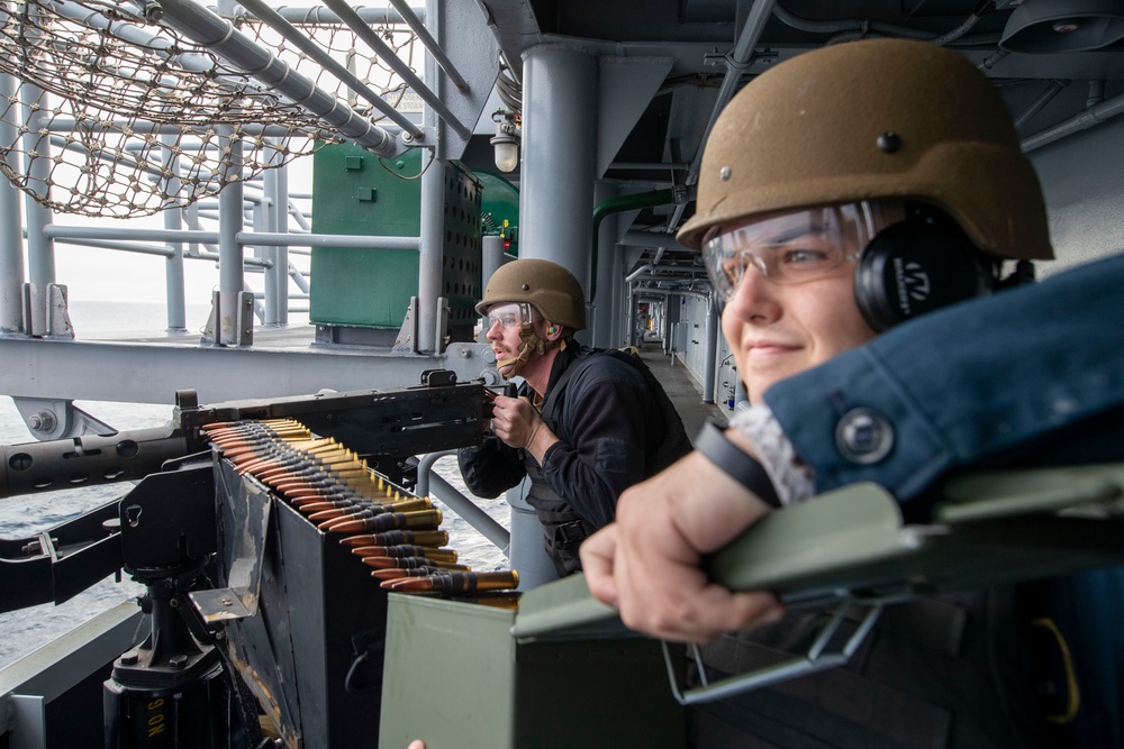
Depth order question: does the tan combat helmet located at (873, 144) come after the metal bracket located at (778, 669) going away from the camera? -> Yes
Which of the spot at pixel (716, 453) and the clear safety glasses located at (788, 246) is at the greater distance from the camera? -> The clear safety glasses located at (788, 246)
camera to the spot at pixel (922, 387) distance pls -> Approx. 55.6 cm
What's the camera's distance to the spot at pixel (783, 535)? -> Approx. 56.8 cm
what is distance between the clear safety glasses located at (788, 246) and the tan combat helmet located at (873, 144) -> Approx. 11.1 cm
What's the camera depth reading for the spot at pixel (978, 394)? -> Approx. 54.7 cm
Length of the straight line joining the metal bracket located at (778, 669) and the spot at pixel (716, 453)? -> Approx. 17.3 cm
